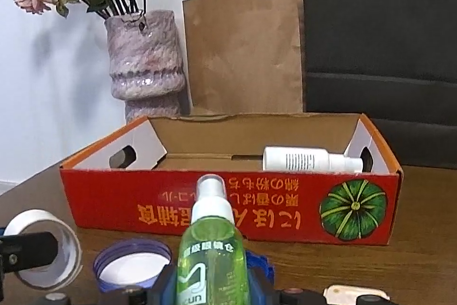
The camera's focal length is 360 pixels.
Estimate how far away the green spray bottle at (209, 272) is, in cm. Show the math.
True size ≈ 2.7 cm
Edge pixels: (176, 272), (248, 272)
Size in pixels = 248 - 176 = 72 px
Depth = focal length · true size / size in pixels = 360 · 2.7 / 72 = 13.5 cm
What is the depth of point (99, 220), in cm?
35.9
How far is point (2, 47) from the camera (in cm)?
79.2
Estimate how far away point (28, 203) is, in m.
0.449
